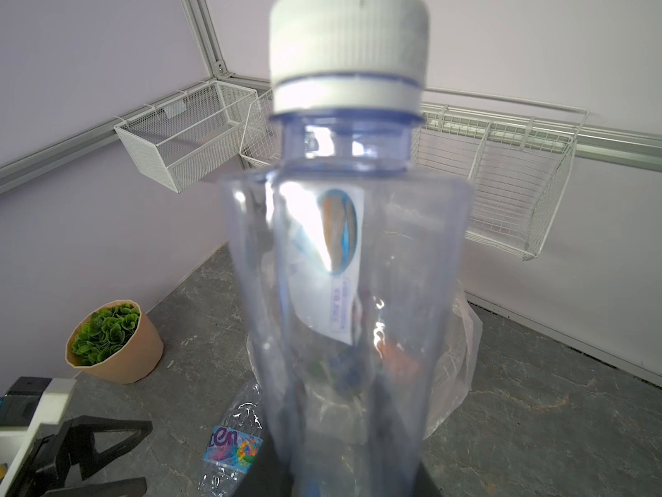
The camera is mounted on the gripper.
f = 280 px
proximity winner point 4,60 vs point 5,285:
point 4,60
more distant of point 476,157 / point 606,314:
point 606,314
camera range to point 651,291:
0.46 m
Euclidean point 41,281–point 651,291:
1.12 m
point 41,281 camera range:
0.56 m
point 234,42 depth value:
0.63 m
